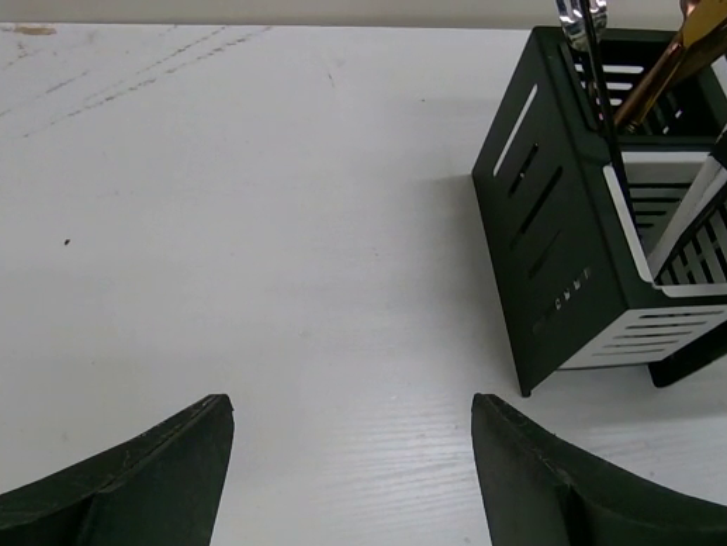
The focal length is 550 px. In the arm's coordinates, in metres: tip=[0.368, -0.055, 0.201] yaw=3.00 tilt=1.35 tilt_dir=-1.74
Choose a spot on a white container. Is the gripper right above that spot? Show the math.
White container: at (703, 268)
Spot straight below the gripper: (320, 519)
Gap right in the image ≈ 0.218 m
Gap up in the image ≈ 0.132 m
Image right, in the arm's axes = (cos(yaw), sin(yaw)) = (cos(3.00), sin(3.00)) = (-0.990, 0.141)
Image up, in the arm's axes = (-sin(yaw), cos(yaw)) = (-0.141, -0.990)
Move = gap right × image right + gap up × image up = 0.218 × (-0.990, 0.141) + 0.132 × (-0.141, -0.990) = (-0.234, -0.100) m
Target = tip + move = (0.368, -0.055) + (-0.234, -0.100) = (0.134, -0.155) m
Length of the move = √((-0.234)² + (-0.100)²) = 0.254 m
Lined up (within 0.02 m)? 0.254 ≥ 0.02, so no
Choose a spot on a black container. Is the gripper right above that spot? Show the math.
Black container: at (549, 239)
Spot straight below the gripper: (320, 519)
Gap right in the image ≈ 0.123 m
Gap up in the image ≈ 0.145 m
Image right, in the arm's axes = (cos(yaw), sin(yaw)) = (cos(3.00), sin(3.00)) = (-0.990, 0.141)
Image up, in the arm's axes = (-sin(yaw), cos(yaw)) = (-0.141, -0.990)
Move = gap right × image right + gap up × image up = 0.123 × (-0.990, 0.141) + 0.145 × (-0.141, -0.990) = (-0.142, -0.126) m
Target = tip + move = (0.368, -0.055) + (-0.142, -0.126) = (0.226, -0.181) m
Length of the move = √((-0.142)² + (-0.126)²) = 0.190 m
Lined up (within 0.02 m)? 0.190 ≥ 0.02, so no
